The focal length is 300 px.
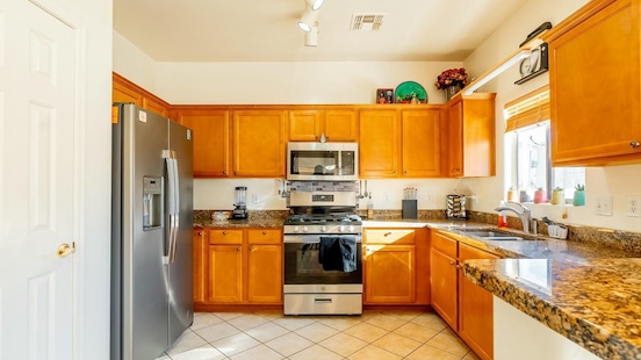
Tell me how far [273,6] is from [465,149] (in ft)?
7.15

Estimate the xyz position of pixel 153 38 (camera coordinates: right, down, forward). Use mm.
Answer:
(-1690, -1430, 3049)

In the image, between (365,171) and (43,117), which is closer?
(43,117)

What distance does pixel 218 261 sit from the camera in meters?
2.99

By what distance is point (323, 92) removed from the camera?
3608 mm

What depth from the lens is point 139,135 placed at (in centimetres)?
195

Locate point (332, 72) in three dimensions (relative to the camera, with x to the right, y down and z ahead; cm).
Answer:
(15, -130, 360)

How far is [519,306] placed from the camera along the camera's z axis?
1.92 feet

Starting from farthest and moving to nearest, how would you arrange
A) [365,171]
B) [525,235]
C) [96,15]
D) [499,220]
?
1. [365,171]
2. [499,220]
3. [525,235]
4. [96,15]

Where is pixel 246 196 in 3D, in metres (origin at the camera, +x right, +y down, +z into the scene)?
(-0.89, 0.20, 3.57)

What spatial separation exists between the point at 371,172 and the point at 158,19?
2.51 metres

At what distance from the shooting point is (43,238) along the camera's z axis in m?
1.40

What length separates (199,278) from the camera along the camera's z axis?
2.98 meters

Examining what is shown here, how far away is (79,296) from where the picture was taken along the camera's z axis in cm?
157

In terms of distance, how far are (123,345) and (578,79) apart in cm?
300

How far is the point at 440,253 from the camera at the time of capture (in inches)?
106

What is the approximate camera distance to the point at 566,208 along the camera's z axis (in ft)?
6.66

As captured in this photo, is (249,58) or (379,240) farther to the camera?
(249,58)

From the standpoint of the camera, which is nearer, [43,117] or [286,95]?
[43,117]

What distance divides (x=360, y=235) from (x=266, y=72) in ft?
7.31

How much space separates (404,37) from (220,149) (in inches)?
89.6

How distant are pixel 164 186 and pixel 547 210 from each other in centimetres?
286

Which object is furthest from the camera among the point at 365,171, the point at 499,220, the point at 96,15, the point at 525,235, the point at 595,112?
the point at 365,171
